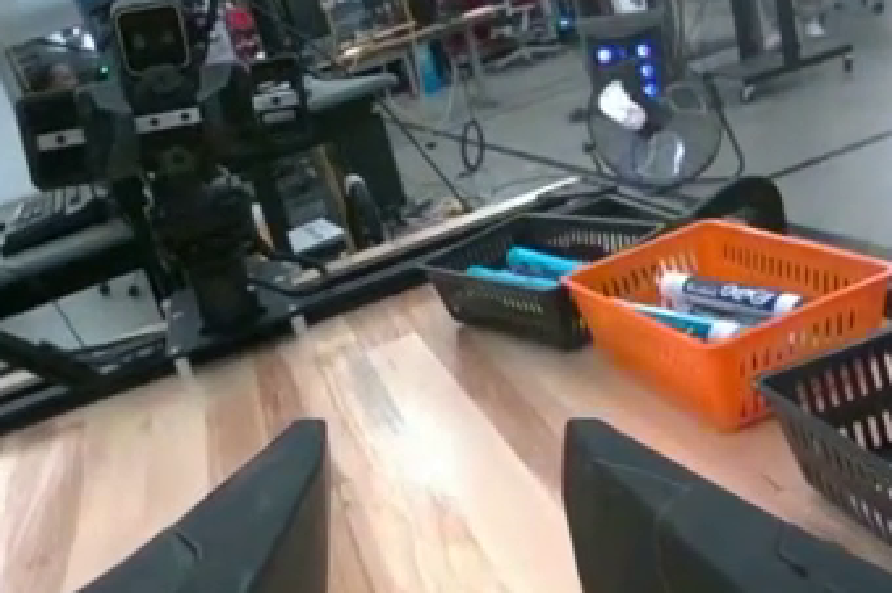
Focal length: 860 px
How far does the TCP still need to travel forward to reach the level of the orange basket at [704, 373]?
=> 28.3 centimetres
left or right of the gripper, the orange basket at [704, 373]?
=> Right
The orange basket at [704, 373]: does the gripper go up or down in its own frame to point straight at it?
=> Down
